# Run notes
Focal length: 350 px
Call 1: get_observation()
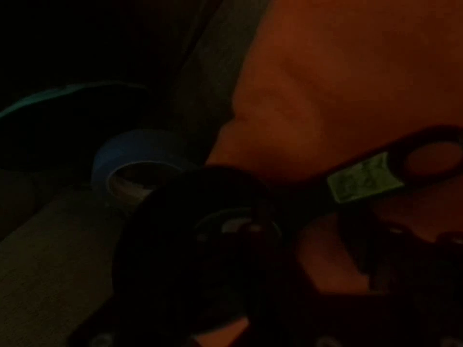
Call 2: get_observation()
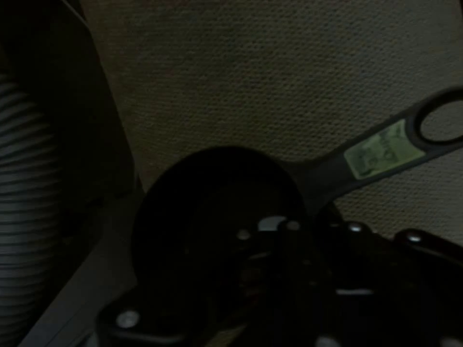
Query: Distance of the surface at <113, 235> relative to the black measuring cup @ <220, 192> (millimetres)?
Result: 405
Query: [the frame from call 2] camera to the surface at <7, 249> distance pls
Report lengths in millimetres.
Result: 442
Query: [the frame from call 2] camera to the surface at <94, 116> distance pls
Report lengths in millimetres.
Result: 954
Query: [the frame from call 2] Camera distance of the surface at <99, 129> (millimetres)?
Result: 958
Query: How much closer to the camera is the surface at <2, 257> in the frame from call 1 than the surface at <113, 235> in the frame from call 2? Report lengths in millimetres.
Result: 224
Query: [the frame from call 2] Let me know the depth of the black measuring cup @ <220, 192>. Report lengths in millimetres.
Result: 199
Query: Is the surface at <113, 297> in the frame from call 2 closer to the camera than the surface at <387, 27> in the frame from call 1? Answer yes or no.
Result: no
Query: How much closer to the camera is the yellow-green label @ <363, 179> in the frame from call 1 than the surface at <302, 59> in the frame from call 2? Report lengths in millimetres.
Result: 52
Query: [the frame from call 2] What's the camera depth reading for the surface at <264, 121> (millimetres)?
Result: 209
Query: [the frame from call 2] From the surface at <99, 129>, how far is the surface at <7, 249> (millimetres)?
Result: 563
